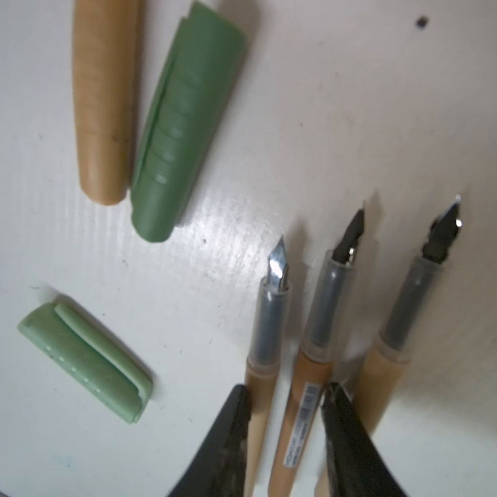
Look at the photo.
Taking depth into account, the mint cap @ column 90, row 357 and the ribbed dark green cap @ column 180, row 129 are 9.6 cm apart.
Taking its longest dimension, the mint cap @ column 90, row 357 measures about 5.5 cm.
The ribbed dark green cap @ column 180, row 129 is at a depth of 6.8 cm.
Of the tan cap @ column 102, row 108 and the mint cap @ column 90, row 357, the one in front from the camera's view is the tan cap.
